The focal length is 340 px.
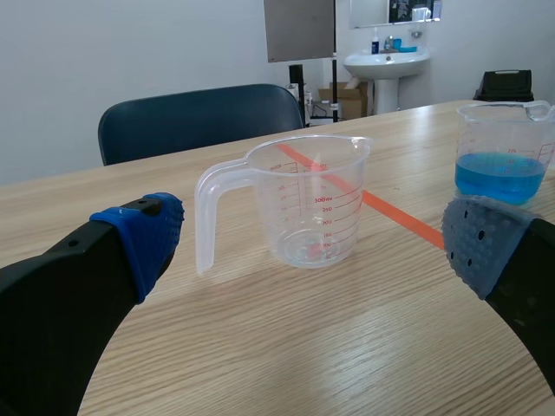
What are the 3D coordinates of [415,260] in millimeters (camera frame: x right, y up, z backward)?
(109, -37, -274)

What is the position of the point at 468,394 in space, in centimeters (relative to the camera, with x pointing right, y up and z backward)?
(9.5, -9.2, -17.1)

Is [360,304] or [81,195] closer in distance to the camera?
[360,304]

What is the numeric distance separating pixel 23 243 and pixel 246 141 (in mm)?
388

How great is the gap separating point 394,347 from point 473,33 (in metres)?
2.901

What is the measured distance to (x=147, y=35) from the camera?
1508 mm

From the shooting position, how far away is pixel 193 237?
337 millimetres

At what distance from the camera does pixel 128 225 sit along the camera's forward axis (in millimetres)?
90

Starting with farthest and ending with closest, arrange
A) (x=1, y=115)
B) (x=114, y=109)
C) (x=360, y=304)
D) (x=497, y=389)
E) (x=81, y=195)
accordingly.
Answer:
1. (x=1, y=115)
2. (x=114, y=109)
3. (x=81, y=195)
4. (x=360, y=304)
5. (x=497, y=389)

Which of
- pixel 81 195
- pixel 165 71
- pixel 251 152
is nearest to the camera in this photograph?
pixel 251 152

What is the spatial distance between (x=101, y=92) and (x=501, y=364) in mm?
1695

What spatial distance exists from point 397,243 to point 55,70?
158.5cm

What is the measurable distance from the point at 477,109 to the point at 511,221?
0.342m

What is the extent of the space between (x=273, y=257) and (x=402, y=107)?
8.839 feet

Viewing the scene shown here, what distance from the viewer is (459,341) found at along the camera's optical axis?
0.658 feet

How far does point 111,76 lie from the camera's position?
58.38 inches

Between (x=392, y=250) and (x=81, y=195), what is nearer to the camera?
(x=392, y=250)

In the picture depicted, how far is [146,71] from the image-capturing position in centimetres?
155.8

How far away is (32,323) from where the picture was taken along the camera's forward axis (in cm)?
6.1

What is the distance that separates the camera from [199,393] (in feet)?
0.605

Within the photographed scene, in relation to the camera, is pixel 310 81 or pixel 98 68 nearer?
pixel 98 68

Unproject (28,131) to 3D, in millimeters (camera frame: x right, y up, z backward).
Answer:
(-1029, 339, -1375)

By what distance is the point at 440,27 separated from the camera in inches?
94.40
